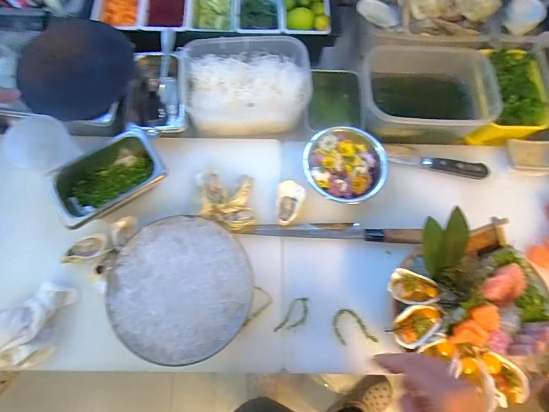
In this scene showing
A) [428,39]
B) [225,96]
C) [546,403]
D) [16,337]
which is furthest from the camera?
[546,403]

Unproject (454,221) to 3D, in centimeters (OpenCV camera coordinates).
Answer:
(22.9, 2.0, 43.3)

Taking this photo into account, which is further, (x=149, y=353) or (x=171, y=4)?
(x=171, y=4)

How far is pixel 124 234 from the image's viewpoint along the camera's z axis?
0.540m

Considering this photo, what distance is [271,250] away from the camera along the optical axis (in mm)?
552

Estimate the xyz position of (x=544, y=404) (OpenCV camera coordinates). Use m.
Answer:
(1.059, 0.784, 1.355)

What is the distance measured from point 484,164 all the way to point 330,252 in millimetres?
323

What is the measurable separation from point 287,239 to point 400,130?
0.982ft

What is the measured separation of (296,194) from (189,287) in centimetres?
23.8

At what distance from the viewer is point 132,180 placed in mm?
555

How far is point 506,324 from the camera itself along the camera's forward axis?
46.3 cm

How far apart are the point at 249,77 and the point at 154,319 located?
1.448 ft

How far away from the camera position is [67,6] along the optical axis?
62.6cm

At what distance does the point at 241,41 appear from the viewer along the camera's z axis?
61.0cm

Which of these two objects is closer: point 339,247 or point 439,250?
point 439,250

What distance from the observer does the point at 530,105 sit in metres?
0.619

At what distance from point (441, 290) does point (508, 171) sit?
11.52 inches

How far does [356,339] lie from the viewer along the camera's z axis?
1.729ft

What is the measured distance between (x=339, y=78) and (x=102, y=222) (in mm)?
521

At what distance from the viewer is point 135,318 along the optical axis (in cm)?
46.6

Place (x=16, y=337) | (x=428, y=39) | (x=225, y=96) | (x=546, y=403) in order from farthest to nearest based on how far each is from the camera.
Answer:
(x=546, y=403) → (x=428, y=39) → (x=225, y=96) → (x=16, y=337)

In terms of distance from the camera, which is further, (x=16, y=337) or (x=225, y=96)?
(x=225, y=96)

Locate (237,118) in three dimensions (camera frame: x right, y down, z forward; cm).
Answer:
(-6.8, -15.6, 58.9)
